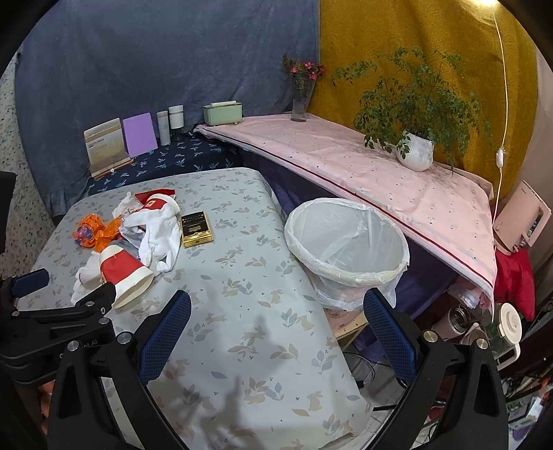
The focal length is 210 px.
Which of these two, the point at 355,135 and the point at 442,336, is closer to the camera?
the point at 442,336

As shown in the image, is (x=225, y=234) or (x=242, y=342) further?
(x=225, y=234)

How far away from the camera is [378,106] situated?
23.28 inches

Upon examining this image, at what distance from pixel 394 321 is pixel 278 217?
38.6cm

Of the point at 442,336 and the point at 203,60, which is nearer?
the point at 442,336

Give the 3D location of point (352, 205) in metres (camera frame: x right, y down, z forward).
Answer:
(0.177, -0.064, 0.486)

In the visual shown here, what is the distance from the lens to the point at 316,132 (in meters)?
0.951

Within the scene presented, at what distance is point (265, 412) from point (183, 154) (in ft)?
3.161

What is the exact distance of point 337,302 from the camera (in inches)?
13.48

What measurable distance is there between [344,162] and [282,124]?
1.901 feet

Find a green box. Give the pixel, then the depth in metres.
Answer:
(223, 113), 0.938 metres

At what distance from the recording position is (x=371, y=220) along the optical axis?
1.559ft

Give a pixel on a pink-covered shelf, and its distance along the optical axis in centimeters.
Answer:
(346, 163), 63.7 centimeters

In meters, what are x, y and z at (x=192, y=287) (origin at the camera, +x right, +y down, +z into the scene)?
(-0.129, 0.083, 0.298)

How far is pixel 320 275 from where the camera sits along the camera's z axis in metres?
0.322

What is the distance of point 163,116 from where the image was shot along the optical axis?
0.880 metres

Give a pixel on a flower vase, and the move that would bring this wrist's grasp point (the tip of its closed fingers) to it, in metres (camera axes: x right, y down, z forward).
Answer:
(301,104), offset (0.136, -0.800, 0.980)

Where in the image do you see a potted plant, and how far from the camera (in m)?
(415, 152), 0.628 m

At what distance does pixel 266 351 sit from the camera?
0.231 metres

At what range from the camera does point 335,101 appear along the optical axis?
108.5 centimetres

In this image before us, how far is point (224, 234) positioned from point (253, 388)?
0.272 meters
